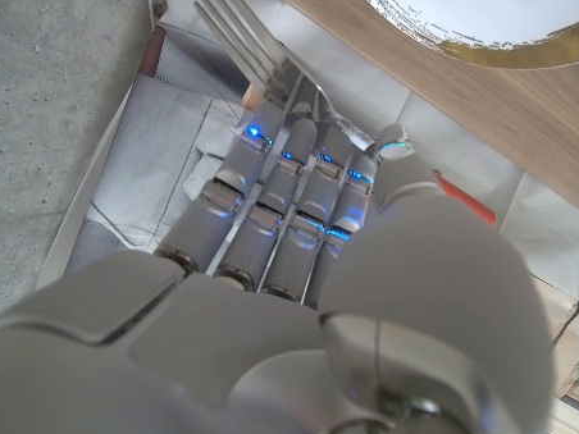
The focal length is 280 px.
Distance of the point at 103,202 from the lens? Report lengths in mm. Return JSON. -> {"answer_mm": 548}
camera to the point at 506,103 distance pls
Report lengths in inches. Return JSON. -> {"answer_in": 12.9}
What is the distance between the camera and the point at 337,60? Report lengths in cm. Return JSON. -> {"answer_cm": 49.5}
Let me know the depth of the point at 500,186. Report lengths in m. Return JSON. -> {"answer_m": 0.473}
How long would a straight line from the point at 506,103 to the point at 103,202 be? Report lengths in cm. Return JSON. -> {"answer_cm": 64.2}
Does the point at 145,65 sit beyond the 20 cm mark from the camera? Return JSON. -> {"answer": true}
